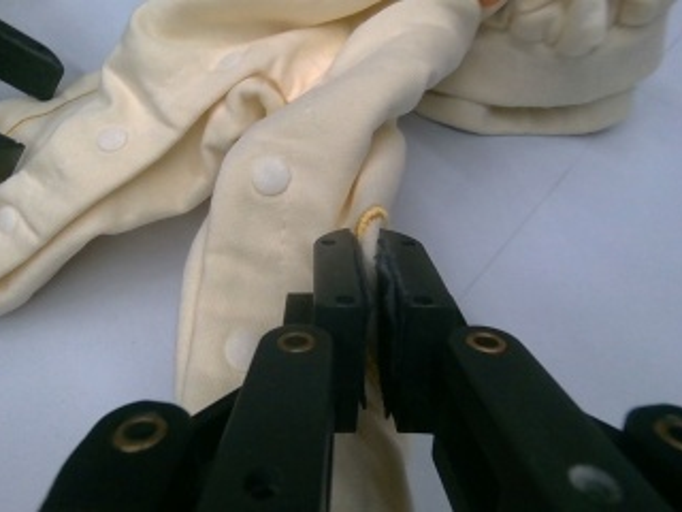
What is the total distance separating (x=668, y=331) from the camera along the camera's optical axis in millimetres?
162

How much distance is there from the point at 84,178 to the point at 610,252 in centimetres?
18.5

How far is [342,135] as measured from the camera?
11.6 cm

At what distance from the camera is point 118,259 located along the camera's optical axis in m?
0.178

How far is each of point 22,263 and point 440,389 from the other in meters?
0.139

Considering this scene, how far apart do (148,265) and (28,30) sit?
16.5 cm

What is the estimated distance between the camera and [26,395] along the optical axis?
15.6 centimetres

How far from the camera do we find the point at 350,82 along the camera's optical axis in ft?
0.392

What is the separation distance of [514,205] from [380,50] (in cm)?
9.1

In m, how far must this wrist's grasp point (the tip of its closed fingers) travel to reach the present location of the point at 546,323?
0.086

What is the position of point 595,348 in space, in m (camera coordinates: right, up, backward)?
(0.087, -0.032, -0.160)

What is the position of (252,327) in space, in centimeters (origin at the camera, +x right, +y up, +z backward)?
(-2.1, -1.7, -11.1)

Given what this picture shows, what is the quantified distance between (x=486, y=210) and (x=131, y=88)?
0.456 ft

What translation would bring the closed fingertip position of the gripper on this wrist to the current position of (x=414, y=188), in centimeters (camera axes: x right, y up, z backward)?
(2.4, 3.4, -7.8)

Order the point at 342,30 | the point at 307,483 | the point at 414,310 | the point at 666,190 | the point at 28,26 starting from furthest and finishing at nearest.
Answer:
the point at 28,26
the point at 666,190
the point at 342,30
the point at 414,310
the point at 307,483

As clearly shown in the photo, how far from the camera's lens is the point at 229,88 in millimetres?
152

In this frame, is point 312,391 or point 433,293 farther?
point 433,293

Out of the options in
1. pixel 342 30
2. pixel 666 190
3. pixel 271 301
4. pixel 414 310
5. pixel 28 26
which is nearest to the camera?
pixel 414 310

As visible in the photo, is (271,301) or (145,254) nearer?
(271,301)

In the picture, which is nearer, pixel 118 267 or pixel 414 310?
pixel 414 310

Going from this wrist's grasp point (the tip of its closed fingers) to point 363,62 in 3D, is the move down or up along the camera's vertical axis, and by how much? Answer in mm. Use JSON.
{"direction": "up", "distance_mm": 58}

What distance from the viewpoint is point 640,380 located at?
0.155m

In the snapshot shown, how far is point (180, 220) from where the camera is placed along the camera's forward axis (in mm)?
186

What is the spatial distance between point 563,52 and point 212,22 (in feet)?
0.405

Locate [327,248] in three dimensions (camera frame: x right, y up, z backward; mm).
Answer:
(-3, 2, -99)

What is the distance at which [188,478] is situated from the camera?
5.3 cm

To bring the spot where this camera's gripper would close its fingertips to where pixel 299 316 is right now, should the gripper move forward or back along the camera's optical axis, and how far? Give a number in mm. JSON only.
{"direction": "back", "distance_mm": 26}
